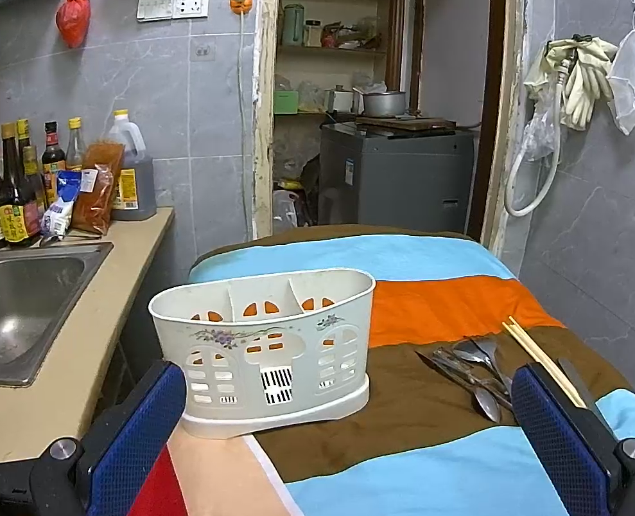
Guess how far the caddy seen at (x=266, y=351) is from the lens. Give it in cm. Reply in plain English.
From where the picture was taken, the caddy seen at (x=266, y=351) is about 29.7 cm away.
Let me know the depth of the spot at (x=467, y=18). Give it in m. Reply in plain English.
The estimated depth of the spot at (x=467, y=18) from the camera is 1.382 m.
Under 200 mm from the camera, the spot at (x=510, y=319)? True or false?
false
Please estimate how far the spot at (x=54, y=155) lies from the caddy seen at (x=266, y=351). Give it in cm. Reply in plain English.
The distance from the spot at (x=54, y=155) to the caddy seen at (x=266, y=351) is 82.0 cm.
